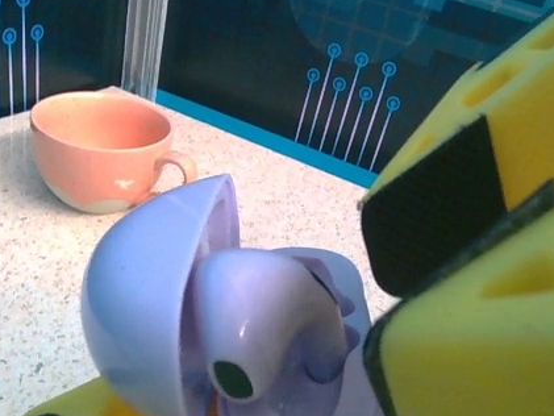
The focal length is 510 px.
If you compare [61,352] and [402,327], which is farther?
[61,352]

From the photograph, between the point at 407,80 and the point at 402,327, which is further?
the point at 407,80

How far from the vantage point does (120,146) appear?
49.2cm

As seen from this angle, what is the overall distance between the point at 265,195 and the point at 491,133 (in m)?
0.484

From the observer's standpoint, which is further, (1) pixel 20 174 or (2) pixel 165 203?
(1) pixel 20 174

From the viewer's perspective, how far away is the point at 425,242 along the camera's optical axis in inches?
2.82

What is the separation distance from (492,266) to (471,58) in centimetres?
59.6

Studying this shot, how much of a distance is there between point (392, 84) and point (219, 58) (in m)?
0.245

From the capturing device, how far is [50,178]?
1.398ft

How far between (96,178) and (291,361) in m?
0.382

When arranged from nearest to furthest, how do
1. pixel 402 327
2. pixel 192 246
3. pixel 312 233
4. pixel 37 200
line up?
pixel 402 327, pixel 192 246, pixel 37 200, pixel 312 233

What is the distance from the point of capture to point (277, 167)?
610mm

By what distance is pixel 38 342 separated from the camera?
1.086 ft

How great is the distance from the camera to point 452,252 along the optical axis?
0.071m

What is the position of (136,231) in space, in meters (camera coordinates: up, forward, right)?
(-0.003, 0.065, -0.017)

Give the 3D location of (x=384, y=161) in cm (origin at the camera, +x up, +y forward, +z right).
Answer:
(6.1, 66.3, 14.1)

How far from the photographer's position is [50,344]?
13.07 inches

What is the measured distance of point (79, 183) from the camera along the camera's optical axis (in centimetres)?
41.9

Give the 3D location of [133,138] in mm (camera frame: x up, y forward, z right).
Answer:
(66, 489, -136)

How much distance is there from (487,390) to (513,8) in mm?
599

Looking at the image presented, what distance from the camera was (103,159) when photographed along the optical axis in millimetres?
400

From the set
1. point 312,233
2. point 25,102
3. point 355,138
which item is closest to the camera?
point 312,233

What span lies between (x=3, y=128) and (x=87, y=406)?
0.563m
